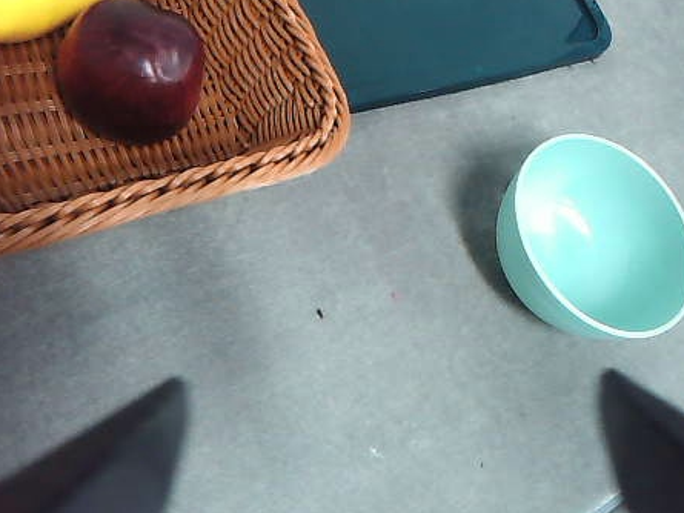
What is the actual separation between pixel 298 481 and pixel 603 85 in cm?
35.4

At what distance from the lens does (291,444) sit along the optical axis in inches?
12.93

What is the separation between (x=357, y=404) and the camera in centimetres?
34.6

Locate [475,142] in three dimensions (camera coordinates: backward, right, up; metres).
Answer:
(-0.434, 0.084, 0.073)

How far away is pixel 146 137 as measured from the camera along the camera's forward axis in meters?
0.318

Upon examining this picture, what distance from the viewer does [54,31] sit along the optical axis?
1.148 ft

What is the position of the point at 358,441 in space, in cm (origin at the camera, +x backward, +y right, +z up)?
(-33.9, 0.8, -8.9)

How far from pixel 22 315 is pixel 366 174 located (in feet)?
0.611

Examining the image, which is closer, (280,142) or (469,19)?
(280,142)

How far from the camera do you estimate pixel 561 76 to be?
0.483 metres

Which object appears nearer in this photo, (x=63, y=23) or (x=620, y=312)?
(x=63, y=23)

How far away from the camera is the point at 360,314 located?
1.194ft

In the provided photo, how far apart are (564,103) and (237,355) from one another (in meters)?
0.292

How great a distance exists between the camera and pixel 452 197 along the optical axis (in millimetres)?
412

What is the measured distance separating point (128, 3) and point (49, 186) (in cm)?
8.8

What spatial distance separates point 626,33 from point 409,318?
31.9 cm

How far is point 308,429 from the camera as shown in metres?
0.334

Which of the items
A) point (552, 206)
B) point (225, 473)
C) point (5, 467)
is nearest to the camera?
point (5, 467)

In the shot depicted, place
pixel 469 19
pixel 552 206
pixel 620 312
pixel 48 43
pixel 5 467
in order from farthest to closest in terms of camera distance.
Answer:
pixel 469 19
pixel 552 206
pixel 620 312
pixel 48 43
pixel 5 467

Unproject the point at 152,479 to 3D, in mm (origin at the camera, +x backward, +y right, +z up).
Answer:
(-111, -29, -34)

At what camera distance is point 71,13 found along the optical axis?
0.326 m

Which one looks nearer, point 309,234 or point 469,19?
point 309,234

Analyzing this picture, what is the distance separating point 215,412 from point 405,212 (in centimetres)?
15.2
